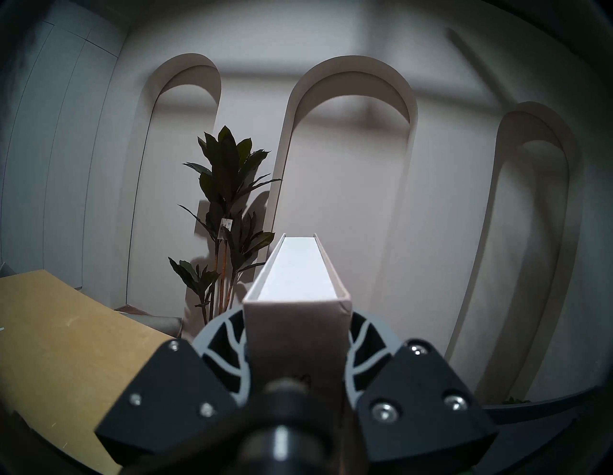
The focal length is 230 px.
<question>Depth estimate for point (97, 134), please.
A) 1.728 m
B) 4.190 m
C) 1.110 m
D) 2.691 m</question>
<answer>A</answer>
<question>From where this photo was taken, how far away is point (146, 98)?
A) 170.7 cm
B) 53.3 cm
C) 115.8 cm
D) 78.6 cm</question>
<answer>A</answer>
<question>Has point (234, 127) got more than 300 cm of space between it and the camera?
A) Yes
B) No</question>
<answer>B</answer>
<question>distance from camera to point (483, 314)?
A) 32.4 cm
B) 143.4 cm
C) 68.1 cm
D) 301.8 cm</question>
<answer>B</answer>
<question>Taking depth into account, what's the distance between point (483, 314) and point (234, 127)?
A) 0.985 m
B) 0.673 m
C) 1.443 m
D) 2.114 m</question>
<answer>D</answer>
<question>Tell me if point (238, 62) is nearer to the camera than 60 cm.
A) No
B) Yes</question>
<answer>A</answer>
